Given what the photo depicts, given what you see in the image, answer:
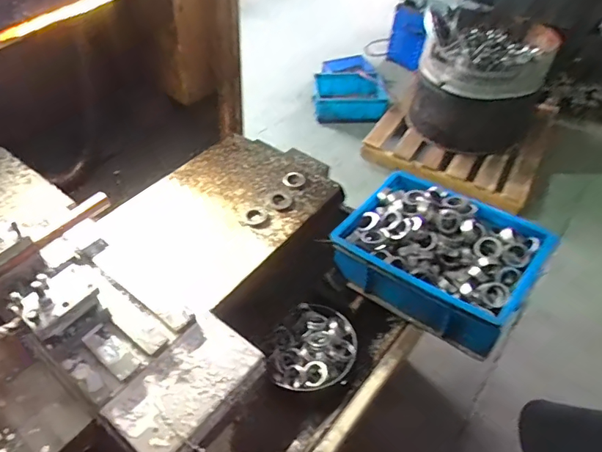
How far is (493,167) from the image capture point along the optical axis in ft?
6.96

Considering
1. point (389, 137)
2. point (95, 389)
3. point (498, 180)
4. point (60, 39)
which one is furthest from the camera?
point (389, 137)

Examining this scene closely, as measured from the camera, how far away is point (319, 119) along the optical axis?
2.63 m

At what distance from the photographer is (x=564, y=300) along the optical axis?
6.318 feet

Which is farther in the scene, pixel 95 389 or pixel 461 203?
pixel 461 203

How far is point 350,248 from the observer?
2.977 ft

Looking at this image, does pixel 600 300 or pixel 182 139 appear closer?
pixel 182 139

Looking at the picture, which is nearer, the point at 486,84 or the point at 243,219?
the point at 243,219

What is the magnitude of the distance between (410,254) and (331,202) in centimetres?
20.3

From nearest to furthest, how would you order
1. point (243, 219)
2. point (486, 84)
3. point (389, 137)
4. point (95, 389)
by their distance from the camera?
point (95, 389) → point (243, 219) → point (486, 84) → point (389, 137)

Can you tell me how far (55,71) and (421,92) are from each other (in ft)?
5.28

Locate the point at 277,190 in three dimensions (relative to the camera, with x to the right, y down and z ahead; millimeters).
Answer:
(-51, -75, 989)

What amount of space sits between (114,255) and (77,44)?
2.060 feet

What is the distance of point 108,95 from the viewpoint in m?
1.25

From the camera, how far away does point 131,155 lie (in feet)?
4.32

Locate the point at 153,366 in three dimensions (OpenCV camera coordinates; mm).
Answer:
(-210, 200, 652)

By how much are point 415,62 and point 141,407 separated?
94.64 inches

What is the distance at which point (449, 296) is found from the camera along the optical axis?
2.672 feet

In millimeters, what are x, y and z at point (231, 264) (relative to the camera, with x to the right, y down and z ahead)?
(-134, 73, 885)

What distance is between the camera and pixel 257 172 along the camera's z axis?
3.403 ft

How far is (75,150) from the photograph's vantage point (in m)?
1.25

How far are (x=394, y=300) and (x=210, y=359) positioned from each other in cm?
40.4

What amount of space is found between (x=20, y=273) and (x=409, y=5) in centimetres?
253.6
